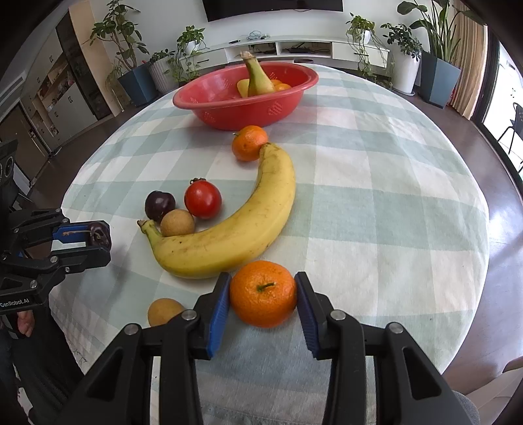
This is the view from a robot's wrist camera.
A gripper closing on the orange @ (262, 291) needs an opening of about 3.6 cm.
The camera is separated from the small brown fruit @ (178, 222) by 14.2 cm.
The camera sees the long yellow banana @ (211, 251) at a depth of 11.8 cm.
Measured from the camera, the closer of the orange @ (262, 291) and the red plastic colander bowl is the orange.
